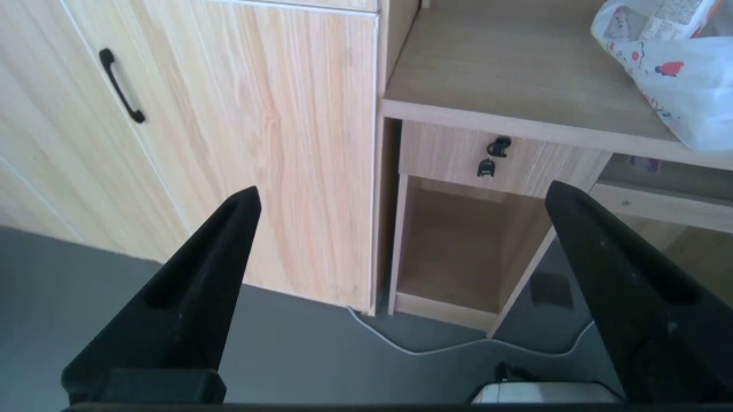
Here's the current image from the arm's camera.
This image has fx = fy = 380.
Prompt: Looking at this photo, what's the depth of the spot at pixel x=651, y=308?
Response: approx. 81 millimetres

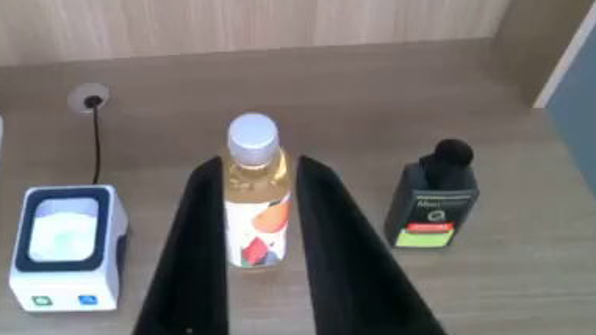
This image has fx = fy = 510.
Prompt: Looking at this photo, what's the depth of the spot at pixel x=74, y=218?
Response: approx. 465 millimetres

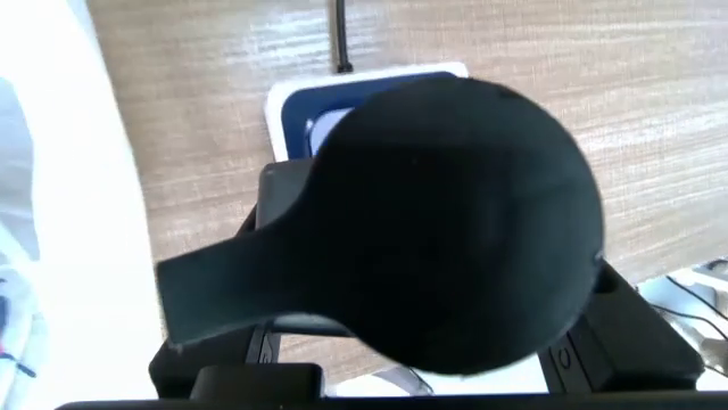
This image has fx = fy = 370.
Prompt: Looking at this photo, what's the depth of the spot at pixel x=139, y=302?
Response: approx. 203 millimetres

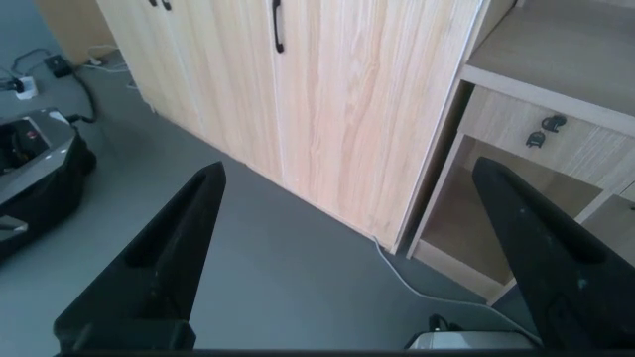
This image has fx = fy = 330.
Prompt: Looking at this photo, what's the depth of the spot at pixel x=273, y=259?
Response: approx. 1002 millimetres

